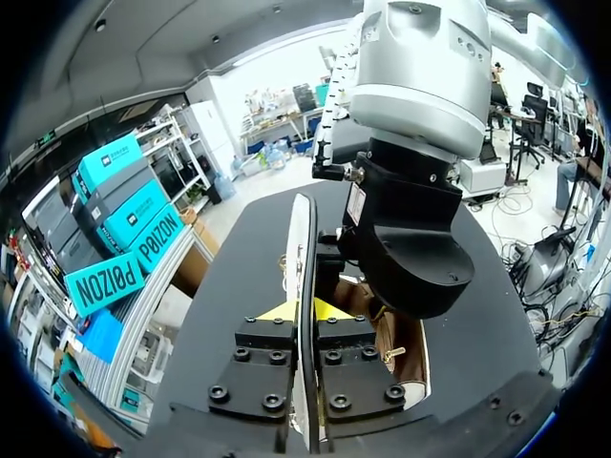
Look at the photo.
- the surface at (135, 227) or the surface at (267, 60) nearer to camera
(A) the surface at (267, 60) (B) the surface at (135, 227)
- (B) the surface at (135, 227)
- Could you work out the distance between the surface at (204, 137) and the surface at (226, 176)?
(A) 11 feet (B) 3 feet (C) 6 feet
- (B) 3 feet
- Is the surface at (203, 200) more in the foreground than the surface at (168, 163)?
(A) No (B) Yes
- (A) No
